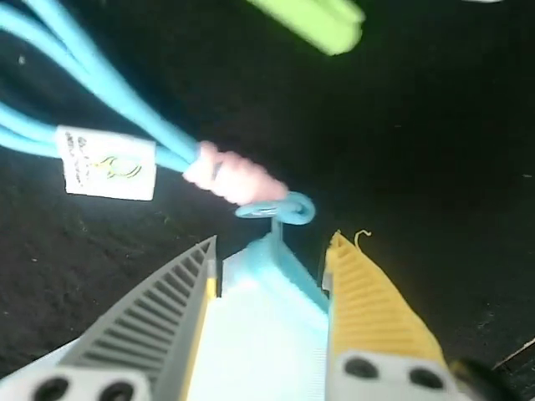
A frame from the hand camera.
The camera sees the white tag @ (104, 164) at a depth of 14 cm.
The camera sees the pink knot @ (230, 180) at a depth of 15 cm.
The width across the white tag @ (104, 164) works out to 3 cm.
